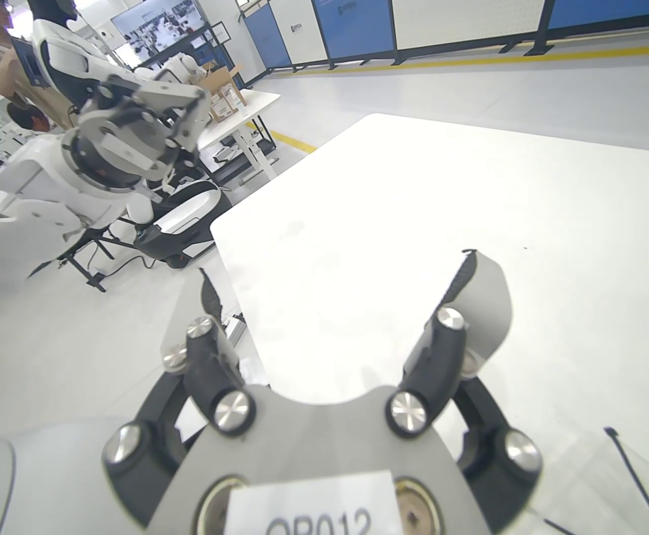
The segment joining the surface at x=181, y=234 and the surface at x=187, y=139 has a length of 172 cm.
The vector from the surface at x=577, y=370 to the surface at x=582, y=242 has a length of 15 cm.
The camera is separated from the surface at x=181, y=234 by 165 cm.
A string stretched from the surface at x=371, y=128 to the surface at x=280, y=117 would measure 304 cm.
